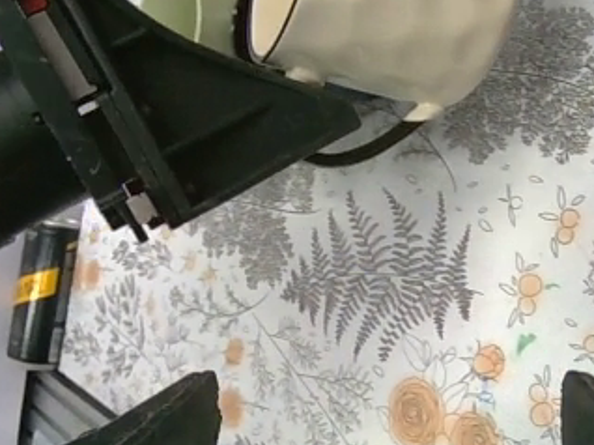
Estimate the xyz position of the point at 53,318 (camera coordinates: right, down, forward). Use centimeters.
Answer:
(-23.7, 9.6, 74.9)

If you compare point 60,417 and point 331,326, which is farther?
point 60,417

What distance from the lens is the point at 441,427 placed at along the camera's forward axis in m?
0.367

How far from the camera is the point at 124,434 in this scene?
110 mm

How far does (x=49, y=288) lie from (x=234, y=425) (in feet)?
1.029

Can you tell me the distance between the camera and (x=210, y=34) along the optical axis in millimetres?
433

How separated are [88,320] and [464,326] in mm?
450

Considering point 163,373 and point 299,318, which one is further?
point 163,373

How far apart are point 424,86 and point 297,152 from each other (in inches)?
2.29

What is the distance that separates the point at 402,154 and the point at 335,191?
58 millimetres

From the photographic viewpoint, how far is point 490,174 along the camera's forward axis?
365 millimetres

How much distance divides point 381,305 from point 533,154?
0.123m

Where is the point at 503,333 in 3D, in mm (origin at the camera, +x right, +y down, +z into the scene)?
(100, 54, 345)

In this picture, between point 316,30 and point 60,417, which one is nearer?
point 316,30

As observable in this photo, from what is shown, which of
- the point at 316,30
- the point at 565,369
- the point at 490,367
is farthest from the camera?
the point at 490,367

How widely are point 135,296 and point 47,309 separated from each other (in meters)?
0.146

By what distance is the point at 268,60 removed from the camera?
11.21 inches

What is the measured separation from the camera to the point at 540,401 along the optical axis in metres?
0.324

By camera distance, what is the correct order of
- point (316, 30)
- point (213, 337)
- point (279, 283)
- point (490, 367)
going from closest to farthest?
point (316, 30), point (490, 367), point (279, 283), point (213, 337)

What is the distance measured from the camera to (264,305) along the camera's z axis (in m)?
0.501

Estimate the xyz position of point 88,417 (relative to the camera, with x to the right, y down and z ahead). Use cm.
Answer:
(-19.5, 18.5, 70.7)

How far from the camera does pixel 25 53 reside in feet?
0.794

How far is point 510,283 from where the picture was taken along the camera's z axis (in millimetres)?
346
